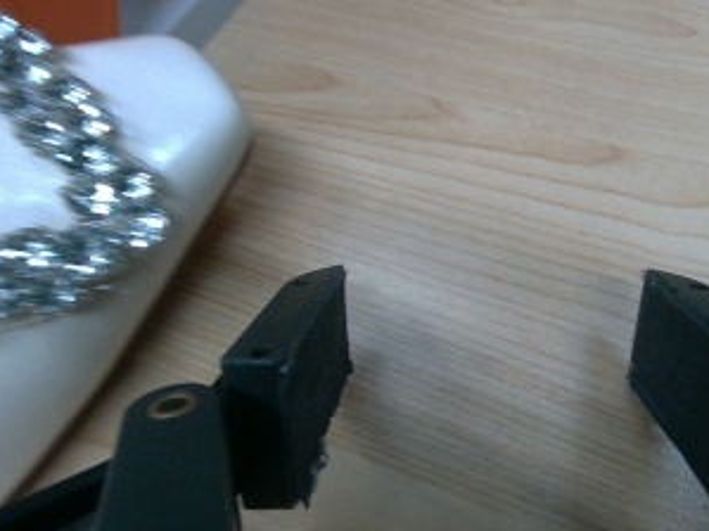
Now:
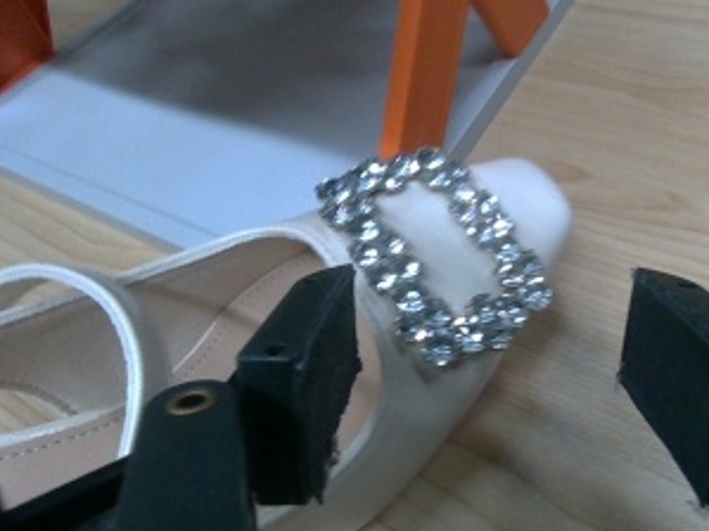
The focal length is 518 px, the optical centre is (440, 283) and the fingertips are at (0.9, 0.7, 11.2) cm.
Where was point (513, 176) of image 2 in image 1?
[140, 58]
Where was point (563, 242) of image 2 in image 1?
[228, 152]
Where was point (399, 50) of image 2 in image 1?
out of view
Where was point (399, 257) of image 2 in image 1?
out of view
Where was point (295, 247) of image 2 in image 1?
out of view
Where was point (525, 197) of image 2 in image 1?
[155, 87]
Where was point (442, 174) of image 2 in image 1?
out of view
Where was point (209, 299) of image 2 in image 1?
out of view
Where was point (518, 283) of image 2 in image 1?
[106, 205]
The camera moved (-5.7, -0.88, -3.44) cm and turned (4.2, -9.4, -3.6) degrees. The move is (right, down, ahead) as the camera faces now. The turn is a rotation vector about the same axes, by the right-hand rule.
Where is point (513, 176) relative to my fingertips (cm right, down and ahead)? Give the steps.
In image 1: (140, 58)
Lens distortion: small
Corrected for the turn = (140, 58) rotated by (-4.2, 9.4, 3.6) degrees = (263, 102)
Disparity in x = 263 - 513 = -250 px
Pixels from centre = 263 - 440 = -177 px
Depth = (focal length * move right - pixels from centre * move ahead) / disparity = (518 * (-5.7) - (-177) * (-3.44)) / (-250) = (-2952.6 - 608.88) / (-250) = -3561.48 / (-250) = 14.2 cm
Right of the camera = (x - centre x) * depth / focal length = (513 - 440) * 14.2 / 518 = 2.0 cm
Down from the camera = (y - centre y) * depth / focal length = (176 - 283) * 14.2 / 518 = -2.9 cm
Offset = (right, down, depth) - fingertips = (2.0, -2.9, 14.2) - (0.9, 0.7, 11.2) = (1.1, -3.6, 3.0) cm
Between the fingers? no
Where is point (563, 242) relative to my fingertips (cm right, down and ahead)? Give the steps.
In image 1: (228, 152)
Lens distortion: small
Corrected for the turn = (228, 152) rotated by (-4.2, 9.4, 3.6) degrees = (331, 188)
Disparity in x = 331 - 563 = -232 px
Pixels from centre = 331 - 440 = -109 px
Depth = (focal length * move right - pixels from centre * move ahead) / disparity = (518 * (-5.7) - (-109) * (-3.44)) / (-232) = (-2952.6 - 374.96) / (-232) = -3327.56 / (-232) = 14.3 cm
Right of the camera = (x - centre x) * depth / focal length = (563 - 440) * 14.3 / 518 = 3.4 cm
Down from the camera = (y - centre y) * depth / focal length = (242 - 283) * 14.3 / 518 = -1.1 cm
Offset = (right, down, depth) - fingertips = (3.4, -1.1, 14.3) - (0.9, 0.7, 11.2) = (2.5, -1.8, 3.1) cm
Between the fingers? no
